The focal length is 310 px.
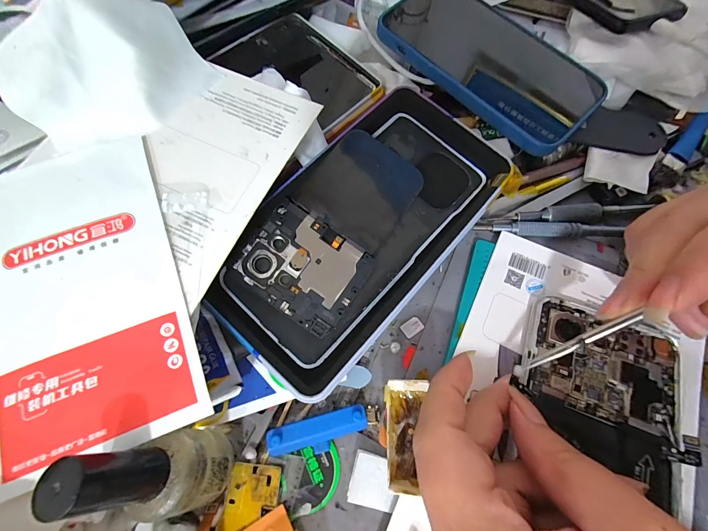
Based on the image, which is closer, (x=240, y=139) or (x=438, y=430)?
(x=438, y=430)

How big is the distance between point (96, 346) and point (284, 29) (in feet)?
0.830

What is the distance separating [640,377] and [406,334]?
12.1 cm

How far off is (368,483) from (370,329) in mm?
73

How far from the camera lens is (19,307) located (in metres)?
0.130

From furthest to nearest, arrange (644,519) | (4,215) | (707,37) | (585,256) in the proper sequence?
1. (707,37)
2. (585,256)
3. (4,215)
4. (644,519)

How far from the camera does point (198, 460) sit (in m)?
0.131

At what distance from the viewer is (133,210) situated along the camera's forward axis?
0.477 ft

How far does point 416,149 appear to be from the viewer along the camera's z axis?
0.205 meters

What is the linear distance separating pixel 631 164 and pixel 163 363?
30.6cm

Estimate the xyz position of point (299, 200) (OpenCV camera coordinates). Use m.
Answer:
(-0.032, -0.038, 0.180)

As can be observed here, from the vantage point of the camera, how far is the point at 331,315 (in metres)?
0.168

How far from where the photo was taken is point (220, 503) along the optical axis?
14.9 centimetres

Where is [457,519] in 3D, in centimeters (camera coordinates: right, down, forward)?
(3.1, 7.6, 9.2)

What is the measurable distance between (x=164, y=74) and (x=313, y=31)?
0.129 metres

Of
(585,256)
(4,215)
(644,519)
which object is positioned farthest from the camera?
(585,256)

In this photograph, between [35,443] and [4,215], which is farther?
[4,215]

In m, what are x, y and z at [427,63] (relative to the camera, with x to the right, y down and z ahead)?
(0.053, -0.147, 0.225)

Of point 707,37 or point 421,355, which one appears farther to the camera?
point 707,37

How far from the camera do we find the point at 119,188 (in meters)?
0.148

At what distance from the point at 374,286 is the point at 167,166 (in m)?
0.124

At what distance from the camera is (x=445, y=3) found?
252 mm

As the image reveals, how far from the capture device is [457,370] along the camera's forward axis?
0.139 metres
